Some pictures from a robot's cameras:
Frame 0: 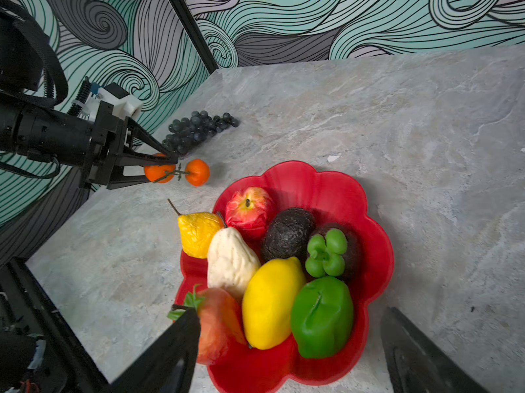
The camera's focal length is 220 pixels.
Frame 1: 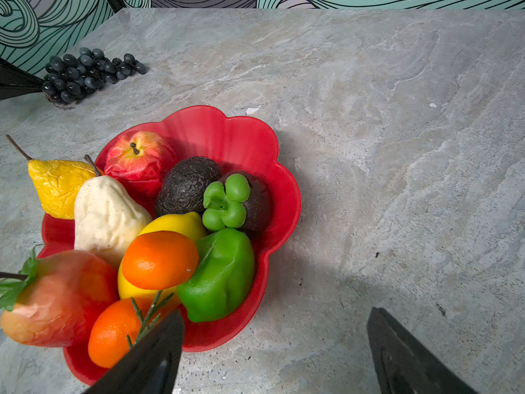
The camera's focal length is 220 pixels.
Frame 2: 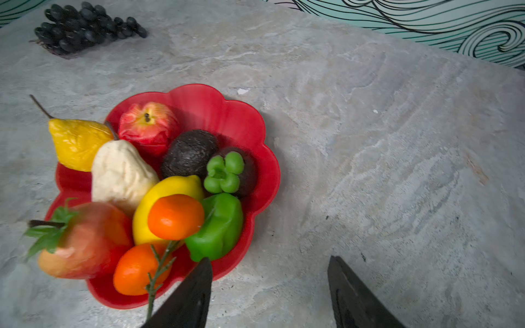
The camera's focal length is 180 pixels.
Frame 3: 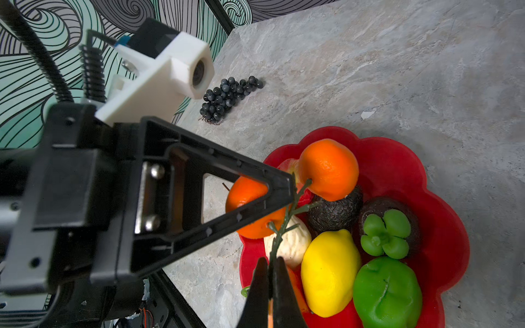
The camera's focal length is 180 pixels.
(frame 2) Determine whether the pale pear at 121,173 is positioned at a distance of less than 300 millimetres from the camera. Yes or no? Yes
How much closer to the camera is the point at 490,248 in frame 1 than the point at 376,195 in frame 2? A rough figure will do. 79 millimetres
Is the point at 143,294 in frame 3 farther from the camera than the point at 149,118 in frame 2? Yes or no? Yes
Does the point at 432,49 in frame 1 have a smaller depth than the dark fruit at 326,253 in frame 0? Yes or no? No
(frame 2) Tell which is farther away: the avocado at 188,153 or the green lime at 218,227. The avocado
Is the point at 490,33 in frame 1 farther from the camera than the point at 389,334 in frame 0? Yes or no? Yes
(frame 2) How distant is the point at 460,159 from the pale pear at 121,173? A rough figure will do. 473 millimetres
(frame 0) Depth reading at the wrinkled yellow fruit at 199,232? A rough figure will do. 276 millimetres
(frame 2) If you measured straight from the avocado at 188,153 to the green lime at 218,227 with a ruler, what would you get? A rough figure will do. 94 millimetres
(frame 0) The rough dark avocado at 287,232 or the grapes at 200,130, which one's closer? The rough dark avocado
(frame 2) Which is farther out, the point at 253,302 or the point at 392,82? The point at 392,82
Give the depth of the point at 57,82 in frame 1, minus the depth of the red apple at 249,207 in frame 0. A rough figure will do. 123 millimetres
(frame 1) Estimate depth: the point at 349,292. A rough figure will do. 193 millimetres
